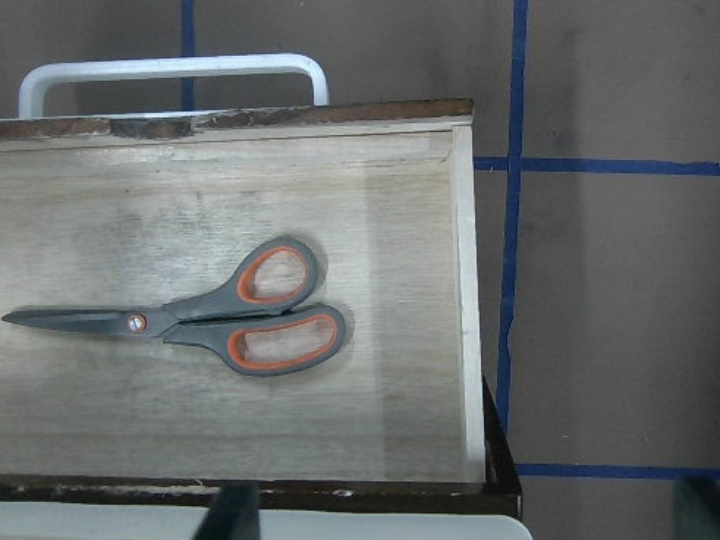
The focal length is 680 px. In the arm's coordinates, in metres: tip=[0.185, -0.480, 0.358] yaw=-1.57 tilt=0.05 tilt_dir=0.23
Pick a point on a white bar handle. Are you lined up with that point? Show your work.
White bar handle: at (272, 63)
Where the gripper would land: (437, 316)
Error right in the picture ≈ -0.092 m
Error up in the picture ≈ 0.149 m
Picture right, in the arm's axes = (cos(yaw), sin(yaw)) = (cos(-1.57), sin(-1.57)) = (0.001, -1.000)
Picture up, in the arm's axes = (-sin(yaw), cos(yaw)) = (1.000, 0.001)
Move = error right * picture right + error up * picture up = -0.092 * (0.001, -1.000) + 0.149 * (1.000, 0.001) = (0.149, 0.092) m
New position = tip + move = (0.185, -0.480) + (0.149, 0.092) = (0.334, -0.388) m
Length of the move = sqrt(0.149^2 + 0.092^2) = 0.175 m
Lined up (within 0.02 m)? 0.175 >= 0.02, so no
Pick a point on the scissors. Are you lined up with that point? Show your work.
Scissors: at (242, 320)
Where the gripper would land: (437, 316)
Error right in the picture ≈ -0.114 m
Error up in the picture ≈ 0.001 m
Picture right, in the arm's axes = (cos(yaw), sin(yaw)) = (cos(-1.57), sin(-1.57)) = (0.001, -1.000)
Picture up, in the arm's axes = (-sin(yaw), cos(yaw)) = (1.000, 0.001)
Move = error right * picture right + error up * picture up = -0.114 * (0.001, -1.000) + 0.001 * (1.000, 0.001) = (0.001, 0.114) m
New position = tip + move = (0.185, -0.480) + (0.001, 0.114) = (0.186, -0.366) m
Length of the move = sqrt(0.001^2 + 0.114^2) = 0.114 m
Lined up (within 0.02 m)? 0.114 >= 0.02, so no
